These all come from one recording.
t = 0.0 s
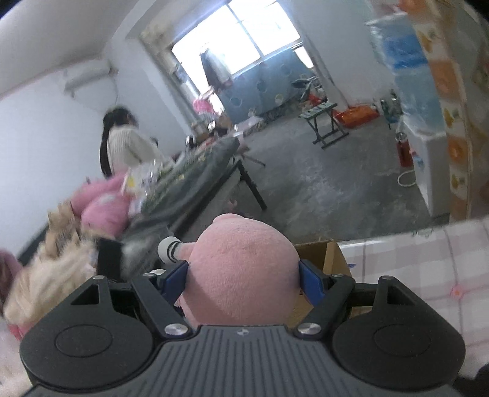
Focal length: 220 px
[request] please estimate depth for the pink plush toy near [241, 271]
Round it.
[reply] 11 centimetres.
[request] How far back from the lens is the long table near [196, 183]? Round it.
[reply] 93 centimetres.
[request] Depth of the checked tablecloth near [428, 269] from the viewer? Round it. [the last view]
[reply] 22 centimetres.
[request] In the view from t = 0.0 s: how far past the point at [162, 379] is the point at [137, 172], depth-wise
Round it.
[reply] 95 centimetres.
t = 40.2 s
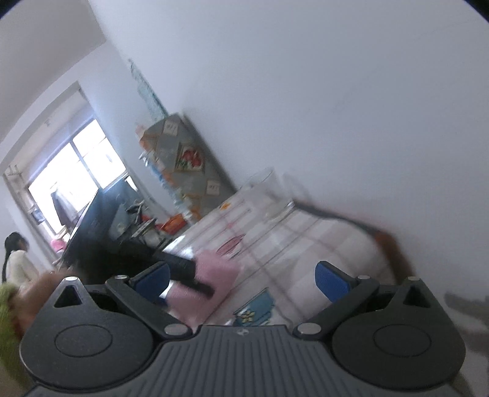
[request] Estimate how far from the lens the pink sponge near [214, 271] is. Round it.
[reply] 30 centimetres.
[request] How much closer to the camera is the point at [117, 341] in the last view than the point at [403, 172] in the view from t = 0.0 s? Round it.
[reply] 92 centimetres.
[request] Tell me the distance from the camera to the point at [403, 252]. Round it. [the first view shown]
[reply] 27 centimetres.
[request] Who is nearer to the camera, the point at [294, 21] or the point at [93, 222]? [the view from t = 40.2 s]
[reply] The point at [294, 21].
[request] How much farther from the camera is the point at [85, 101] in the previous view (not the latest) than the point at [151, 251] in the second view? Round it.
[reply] 201 centimetres.
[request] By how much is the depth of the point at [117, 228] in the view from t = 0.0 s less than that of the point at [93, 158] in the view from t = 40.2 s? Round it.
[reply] 243 centimetres.
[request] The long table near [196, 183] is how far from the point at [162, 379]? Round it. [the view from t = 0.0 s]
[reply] 92 centimetres.
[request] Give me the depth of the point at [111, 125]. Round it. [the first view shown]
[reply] 112 centimetres.
